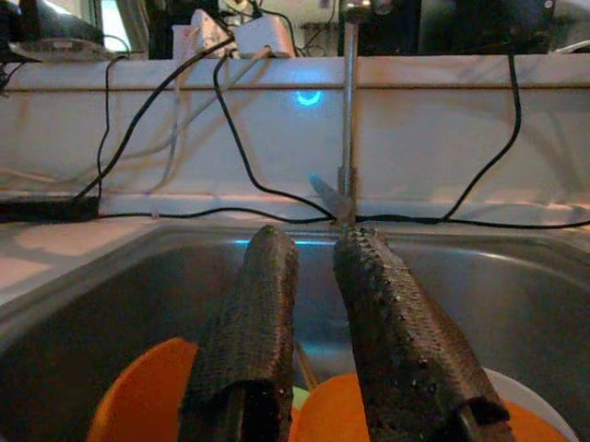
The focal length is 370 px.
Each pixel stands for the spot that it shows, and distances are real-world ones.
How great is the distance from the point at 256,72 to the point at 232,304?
491 millimetres

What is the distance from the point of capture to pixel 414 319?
6.4 centimetres

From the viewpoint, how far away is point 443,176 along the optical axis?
1.737 feet

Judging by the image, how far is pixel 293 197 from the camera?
20.51 inches

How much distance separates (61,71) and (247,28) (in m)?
0.295

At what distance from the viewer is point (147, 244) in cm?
45.5

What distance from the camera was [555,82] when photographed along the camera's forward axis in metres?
0.475

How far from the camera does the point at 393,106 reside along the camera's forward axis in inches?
20.18

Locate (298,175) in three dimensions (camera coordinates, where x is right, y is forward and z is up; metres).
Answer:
(0.005, 0.548, 0.062)

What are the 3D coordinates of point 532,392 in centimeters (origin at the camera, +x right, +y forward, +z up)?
(22.6, 34.5, -16.8)

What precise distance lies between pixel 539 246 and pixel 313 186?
0.291m

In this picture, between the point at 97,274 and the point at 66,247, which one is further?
the point at 66,247

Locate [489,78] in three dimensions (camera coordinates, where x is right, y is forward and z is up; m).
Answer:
(0.258, 0.479, 0.183)

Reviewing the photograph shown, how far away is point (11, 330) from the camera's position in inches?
9.97

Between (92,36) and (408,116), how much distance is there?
1.654 ft

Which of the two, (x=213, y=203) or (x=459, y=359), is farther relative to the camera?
(x=213, y=203)

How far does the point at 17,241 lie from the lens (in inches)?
17.80

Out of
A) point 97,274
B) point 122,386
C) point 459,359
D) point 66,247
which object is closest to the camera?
point 459,359

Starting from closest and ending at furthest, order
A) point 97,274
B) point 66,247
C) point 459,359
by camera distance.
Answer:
point 459,359 → point 97,274 → point 66,247

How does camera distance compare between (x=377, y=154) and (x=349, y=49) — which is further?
(x=377, y=154)

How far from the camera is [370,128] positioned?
52.2cm

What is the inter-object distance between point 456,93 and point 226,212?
37.5cm

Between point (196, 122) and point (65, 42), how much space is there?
19.8 cm
